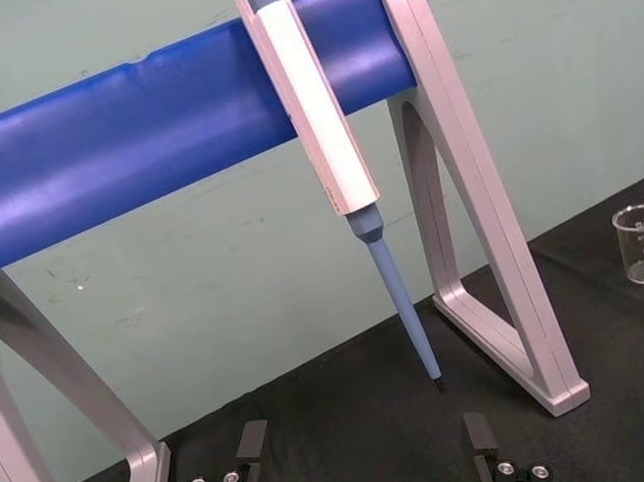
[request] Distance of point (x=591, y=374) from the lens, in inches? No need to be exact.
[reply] About 11 inches.
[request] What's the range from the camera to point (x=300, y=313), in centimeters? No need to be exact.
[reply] About 71 centimeters.
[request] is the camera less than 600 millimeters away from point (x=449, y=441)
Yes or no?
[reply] Yes.
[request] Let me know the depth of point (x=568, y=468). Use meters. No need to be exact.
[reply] About 0.23 meters.
